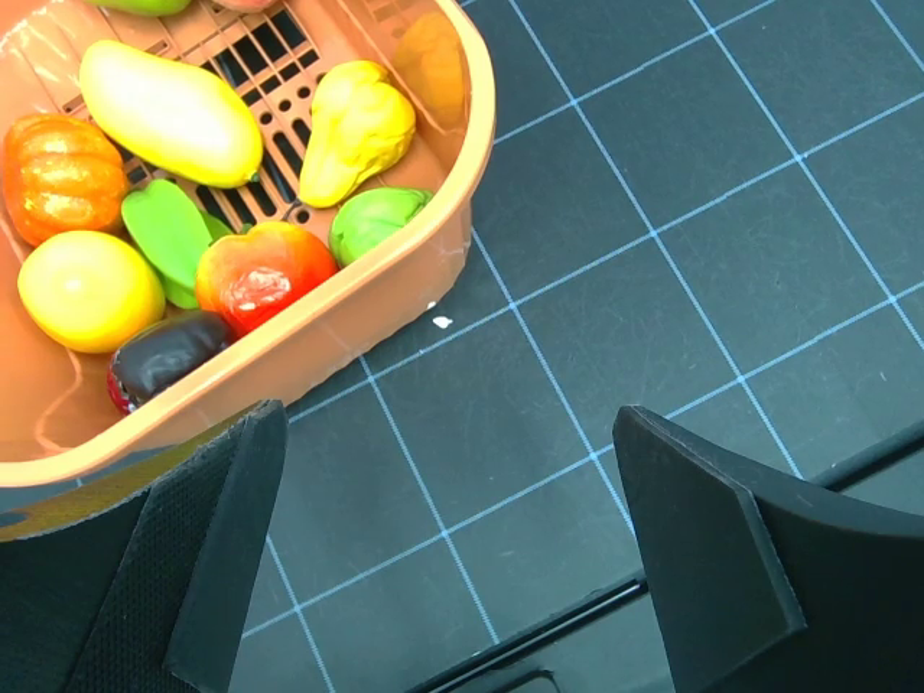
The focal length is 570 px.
1. I want to know how far the dark fruit near column 166, row 354 is from the camera. (Unit: cm)
24.9
2. Say whether the dark fruit near column 166, row 354 is left of the gripper. True or false?
True
